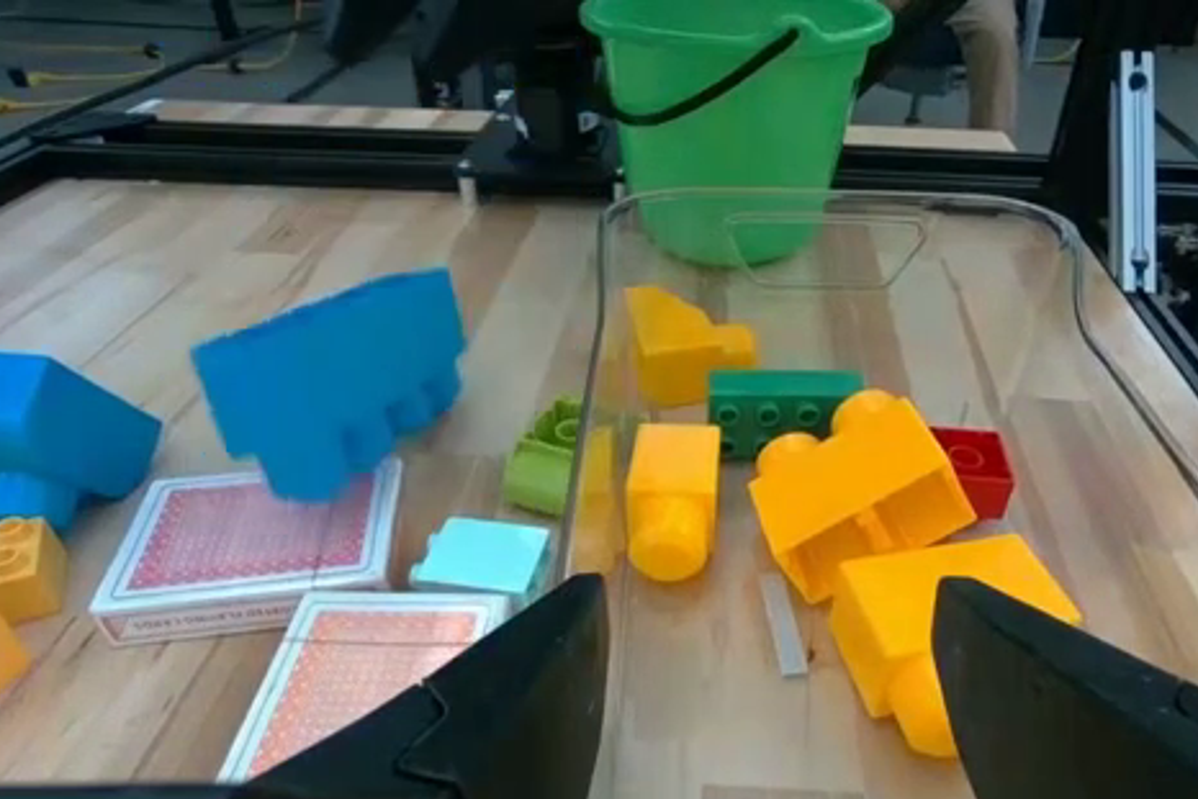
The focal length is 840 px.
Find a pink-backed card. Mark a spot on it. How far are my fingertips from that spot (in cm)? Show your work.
Where the fingertips would meet: pixel (781, 616), depth ≈ 11.0 cm
Pink-backed card: pixel (227, 551), depth ≈ 28.3 cm
Forward = object depth - fingertip depth = 28.3 - 11.0 = 17.3 cm
Right of the fingertips ≈ -17.3 cm
Down from the fingertips ≈ 0.9 cm
Total distance = √(forward² + right² + down²) = √(17.3² + (-17.3)² + 0.9²) = 24.5 cm
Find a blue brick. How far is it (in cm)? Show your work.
Position in the image: (330, 381)
Edge pixels: (315, 304), (375, 466)
Size in the image = √((375 - 315)² + (466 - 304)²) = 173 px
Physical size ≈ 6.2 cm
Depth = focal length × physical size / size in the image = 840 × 6.2 / 173 = 30.1 cm
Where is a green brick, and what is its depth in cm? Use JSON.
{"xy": [769, 402], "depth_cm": 33.0}
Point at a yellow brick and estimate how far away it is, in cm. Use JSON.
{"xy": [6, 556], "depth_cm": 27.7}
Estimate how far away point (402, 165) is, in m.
0.585
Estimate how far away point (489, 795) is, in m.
0.062
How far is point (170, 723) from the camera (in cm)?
25.2
